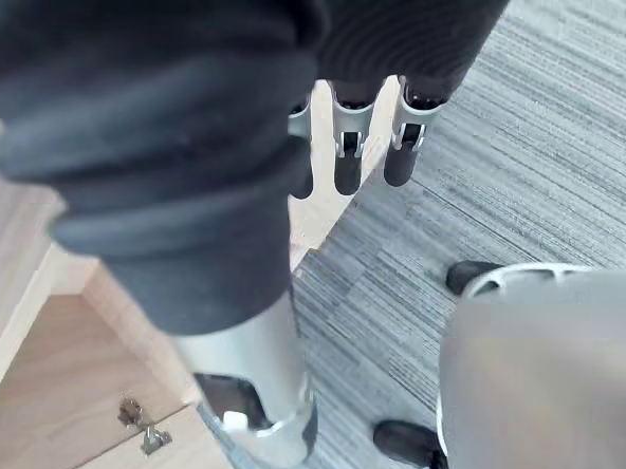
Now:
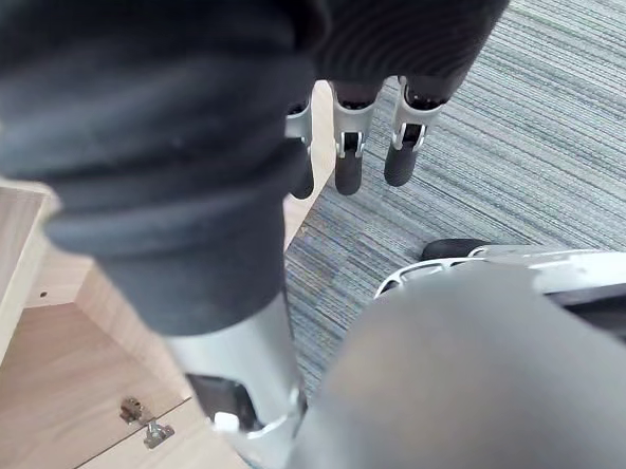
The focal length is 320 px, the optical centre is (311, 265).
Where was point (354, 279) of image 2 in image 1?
[369, 295]
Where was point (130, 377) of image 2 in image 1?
[131, 377]
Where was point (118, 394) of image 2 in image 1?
[119, 394]
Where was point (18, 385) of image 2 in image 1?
[18, 376]
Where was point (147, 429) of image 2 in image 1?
[145, 434]
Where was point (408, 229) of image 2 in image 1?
[429, 249]
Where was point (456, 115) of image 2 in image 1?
[485, 140]
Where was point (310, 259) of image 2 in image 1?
[325, 270]
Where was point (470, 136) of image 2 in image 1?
[498, 162]
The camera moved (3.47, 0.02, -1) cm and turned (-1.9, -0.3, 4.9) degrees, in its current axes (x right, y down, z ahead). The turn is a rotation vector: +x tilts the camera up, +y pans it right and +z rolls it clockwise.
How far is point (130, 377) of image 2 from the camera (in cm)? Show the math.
In image 1: (131, 377)
Lens distortion: small
With the camera's turn undone = (131, 377) rotated by (1.9, 0.3, -4.9) degrees = (145, 380)
Parallax in x = 145 − 130 = 15 px
Pixels from centre = 145 − 311 = -166 px
Depth = (focal length × move right − pixels from centre × move ahead) / parallax = (320 × 3.47 − (-166) × (-1)) / 15 = (1110.4 − 166) / 15 = 944.4 / 15 = 63.0 cm
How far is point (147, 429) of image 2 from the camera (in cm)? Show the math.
In image 1: (145, 434)
Lens distortion: small
With the camera's turn undone = (145, 434) rotated by (1.9, 0.3, -4.9) degrees = (164, 433)
Parallax in x = 164 − 147 = 17 px
Pixels from centre = 164 − 311 = -147 px
Depth = (focal length × move right − pixels from centre × move ahead) / parallax = (320 × 3.47 − (-147) × (-1)) / 17 = (1110.4 − 147) / 17 = 963.4 / 17 = 56.7 cm
